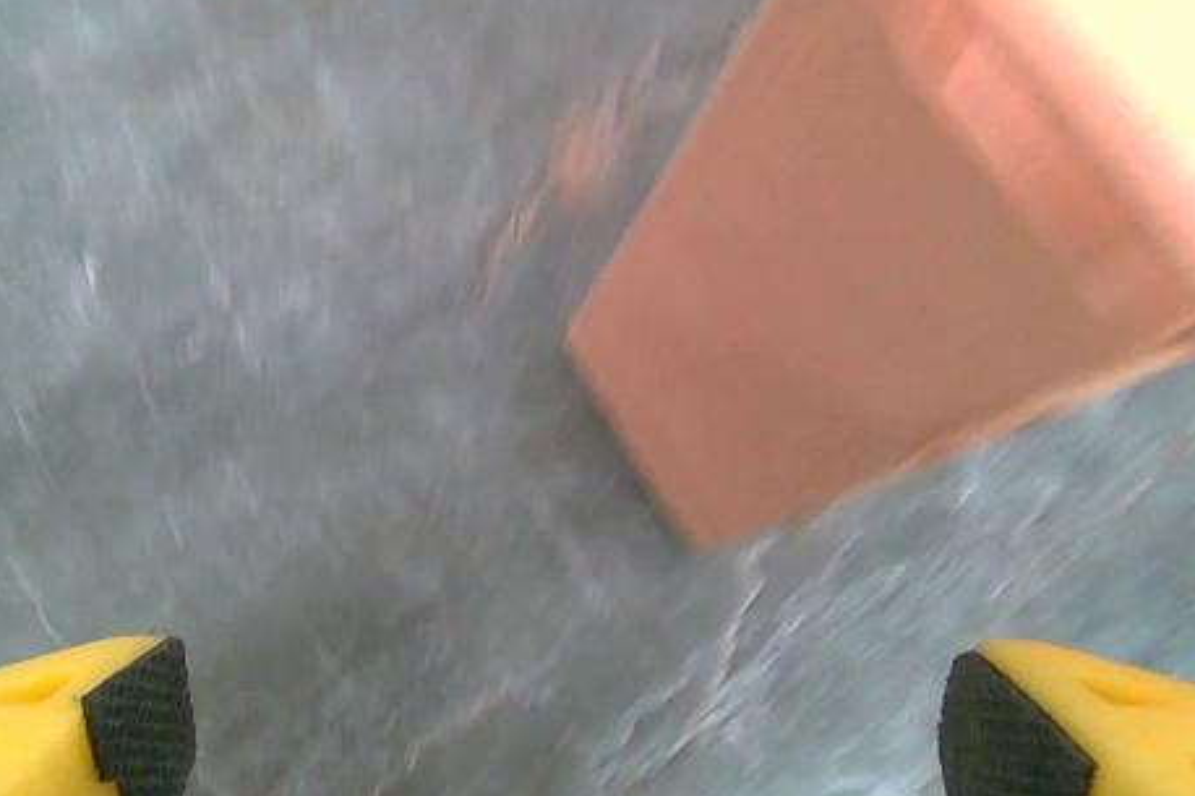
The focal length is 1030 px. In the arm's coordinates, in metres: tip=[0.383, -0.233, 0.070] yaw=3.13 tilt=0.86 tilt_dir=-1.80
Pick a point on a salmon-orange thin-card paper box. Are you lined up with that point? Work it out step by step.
Salmon-orange thin-card paper box: at (1055, 121)
Going straight down, the gripper lands at: (481, 699)
Offset right in the picture: about 0.021 m
Offset up in the picture: about 0.032 m
Picture right, in the arm's axes = (cos(yaw), sin(yaw)) = (cos(3.13), sin(3.13)) = (-1.000, 0.012)
Picture up, in the arm's axes = (-sin(yaw), cos(yaw)) = (-0.012, -1.000)
Move = offset right * picture right + offset up * picture up = 0.021 * (-1.000, 0.012) + 0.032 * (-0.012, -1.000) = (-0.021, -0.032) m
Goal = tip + move = (0.383, -0.233) + (-0.021, -0.032) = (0.362, -0.265) m
Distance to move = sqrt((-0.021)^2 + (-0.032)^2) = 0.038 m
Lined up (within 0.02 m)? 0.038 >= 0.02, so no
